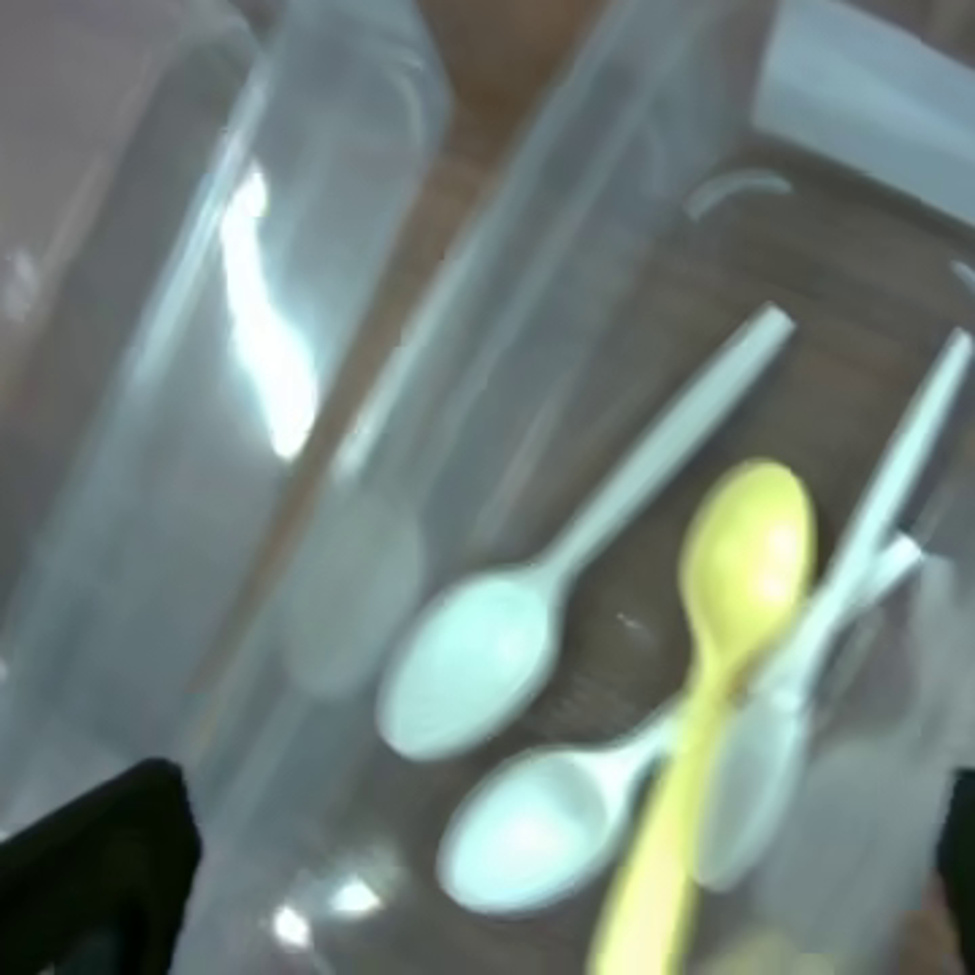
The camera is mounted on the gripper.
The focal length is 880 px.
In a mirrored copy of the camera image, which side of the white spoon @ (494,637) would the yellow spoon @ (732,610) appear on: left or right?
(a) right (b) left
(b) left
Taking x as the pixel column, increasing rightward, which object would argmax over x return: the yellow spoon @ (732,610) or the white spoon @ (494,637)?
(a) the white spoon (b) the yellow spoon
(b) the yellow spoon
